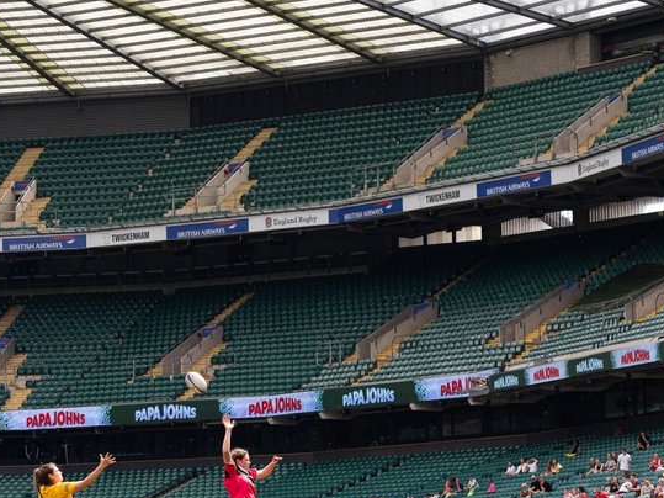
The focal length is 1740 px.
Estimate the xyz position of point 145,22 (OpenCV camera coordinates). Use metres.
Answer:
(-6.54, -7.95, 60.97)

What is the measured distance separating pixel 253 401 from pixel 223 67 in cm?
1417

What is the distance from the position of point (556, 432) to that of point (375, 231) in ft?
39.1

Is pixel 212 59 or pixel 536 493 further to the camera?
pixel 212 59

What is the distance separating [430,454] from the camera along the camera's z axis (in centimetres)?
5846

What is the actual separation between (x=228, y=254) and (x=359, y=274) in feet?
18.8

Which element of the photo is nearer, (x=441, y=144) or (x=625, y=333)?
(x=625, y=333)

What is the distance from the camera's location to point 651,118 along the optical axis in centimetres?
5517

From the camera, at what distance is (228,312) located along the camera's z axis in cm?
6596

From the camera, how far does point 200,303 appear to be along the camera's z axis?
220ft

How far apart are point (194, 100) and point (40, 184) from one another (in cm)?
715

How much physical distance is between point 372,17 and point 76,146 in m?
16.3

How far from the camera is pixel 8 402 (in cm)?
6374

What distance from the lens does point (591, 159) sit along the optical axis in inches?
2146

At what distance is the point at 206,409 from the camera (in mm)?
60492

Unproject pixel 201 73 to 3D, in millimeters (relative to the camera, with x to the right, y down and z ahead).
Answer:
(-5104, -6860, 67829)

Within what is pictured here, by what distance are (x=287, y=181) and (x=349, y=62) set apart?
5.38 m

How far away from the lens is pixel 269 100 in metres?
69.4

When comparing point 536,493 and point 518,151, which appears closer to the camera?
point 536,493

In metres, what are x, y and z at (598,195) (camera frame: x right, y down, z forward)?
(8.92, -1.80, 58.68)

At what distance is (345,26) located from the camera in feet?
201
